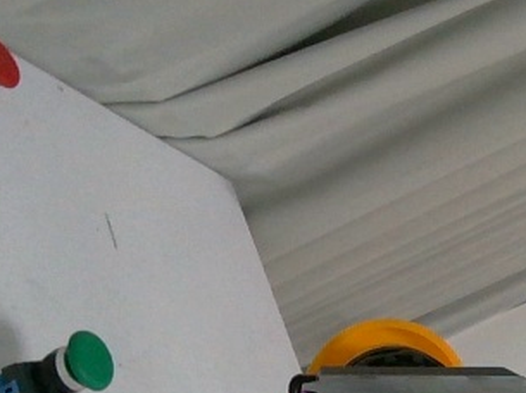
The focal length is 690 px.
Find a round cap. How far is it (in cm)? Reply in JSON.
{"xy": [87, 352], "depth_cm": 40.8}
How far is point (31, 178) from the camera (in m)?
0.56
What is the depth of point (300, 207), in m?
1.06
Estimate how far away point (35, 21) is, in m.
0.57
